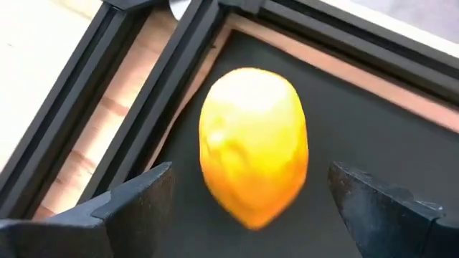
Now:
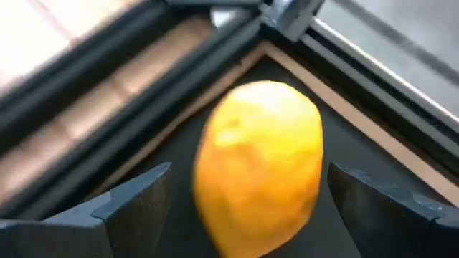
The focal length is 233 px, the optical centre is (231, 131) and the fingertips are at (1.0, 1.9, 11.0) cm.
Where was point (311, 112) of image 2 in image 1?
[286, 93]
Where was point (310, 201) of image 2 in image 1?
[301, 167]
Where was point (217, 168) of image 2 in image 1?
[216, 162]
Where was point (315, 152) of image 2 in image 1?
[294, 127]
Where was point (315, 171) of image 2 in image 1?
[300, 142]
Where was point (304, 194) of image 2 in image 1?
[293, 165]
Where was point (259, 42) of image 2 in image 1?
[225, 18]
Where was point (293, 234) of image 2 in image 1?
[294, 193]
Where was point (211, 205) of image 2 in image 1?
[222, 190]
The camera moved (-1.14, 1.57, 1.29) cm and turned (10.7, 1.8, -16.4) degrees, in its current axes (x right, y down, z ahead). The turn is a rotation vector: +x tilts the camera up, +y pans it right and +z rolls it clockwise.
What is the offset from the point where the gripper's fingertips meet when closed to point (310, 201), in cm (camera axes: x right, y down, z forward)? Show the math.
Match in image 1: (301, 167)
Lens distortion: small
With the camera's turn undone = (301, 167) rotated by (-10.7, -1.8, 16.4) degrees = (277, 231)
Parallax in x = 277 - 310 = -33 px
Pixels from centre = 277 - 231 = 46 px
Depth = (focal length × move right - pixels from centre × move ahead) / parallax = (233 × (-1.14) - 46 × 1.29) / (-33) = (-265.62 - 59.34) / (-33) = -324.96 / (-33) = 9.8 cm
Right of the camera = (x - centre x) × depth / focal length = (310 - 231) × 9.8 / 233 = 3.3 cm
Down from the camera = (y - centre y) × depth / focal length = (201 - 131) × 9.8 / 233 = 2.9 cm
From the fingertips = (right, down, depth) - fingertips = (3.3, 2.9, 9.8) - (1.0, 1.9, 11.0) = (2.3, 1.0, -1.2) cm
Between the fingers? maybe
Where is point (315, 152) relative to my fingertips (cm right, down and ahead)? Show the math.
Match in image 1: (294, 127)
Lens distortion: small
With the camera's turn undone = (294, 127) rotated by (-10.7, -1.8, 16.4) degrees = (280, 187)
Parallax in x = 280 - 315 = -35 px
Pixels from centre = 280 - 231 = 49 px
Depth = (focal length × move right - pixels from centre × move ahead) / parallax = (233 × (-1.14) - 49 × 1.29) / (-35) = (-265.62 - 63.21) / (-35) = -328.83 / (-35) = 9.4 cm
Right of the camera = (x - centre x) × depth / focal length = (315 - 231) × 9.4 / 233 = 3.4 cm
Down from the camera = (y - centre y) × depth / focal length = (152 - 131) × 9.4 / 233 = 0.8 cm
From the fingertips = (right, down, depth) - fingertips = (3.4, 0.8, 9.4) - (1.0, 1.9, 11.0) = (2.4, -1.1, -1.6) cm
Between the fingers? maybe
